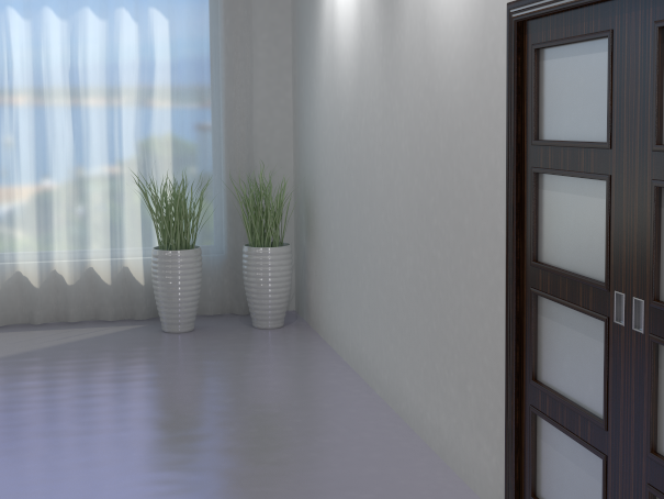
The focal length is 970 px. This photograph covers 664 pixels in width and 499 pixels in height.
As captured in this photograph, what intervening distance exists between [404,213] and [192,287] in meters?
2.78

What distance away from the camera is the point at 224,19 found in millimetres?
7923

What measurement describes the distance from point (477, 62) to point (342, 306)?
9.48 feet

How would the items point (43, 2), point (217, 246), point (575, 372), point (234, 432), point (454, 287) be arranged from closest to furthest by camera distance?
point (575, 372) < point (454, 287) < point (234, 432) < point (43, 2) < point (217, 246)

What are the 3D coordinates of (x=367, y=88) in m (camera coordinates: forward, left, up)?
(5.79, -0.21, 0.96)

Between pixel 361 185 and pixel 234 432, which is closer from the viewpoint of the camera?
pixel 234 432

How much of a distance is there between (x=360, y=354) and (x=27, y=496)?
97.9 inches

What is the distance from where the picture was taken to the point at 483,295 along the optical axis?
4.11 metres

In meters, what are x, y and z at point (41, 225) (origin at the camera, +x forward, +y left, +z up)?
(7.75, 2.34, 0.19)

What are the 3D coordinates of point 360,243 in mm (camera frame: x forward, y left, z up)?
(6099, -177, 39)

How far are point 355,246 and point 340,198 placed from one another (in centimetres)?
47

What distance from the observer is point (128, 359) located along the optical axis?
22.0 ft

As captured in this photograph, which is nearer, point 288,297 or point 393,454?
point 393,454

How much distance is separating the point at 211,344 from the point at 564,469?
13.1ft

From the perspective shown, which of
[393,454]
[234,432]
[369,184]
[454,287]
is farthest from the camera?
[369,184]

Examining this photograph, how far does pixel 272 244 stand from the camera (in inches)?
298

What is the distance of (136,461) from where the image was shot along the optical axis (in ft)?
15.5

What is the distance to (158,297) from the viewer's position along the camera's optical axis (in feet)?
24.6

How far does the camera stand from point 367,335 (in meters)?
6.03

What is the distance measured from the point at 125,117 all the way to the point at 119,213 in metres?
0.79

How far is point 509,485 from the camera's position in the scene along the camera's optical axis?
391 centimetres

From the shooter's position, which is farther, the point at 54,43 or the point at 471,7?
the point at 54,43

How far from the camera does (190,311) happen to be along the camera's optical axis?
752 centimetres
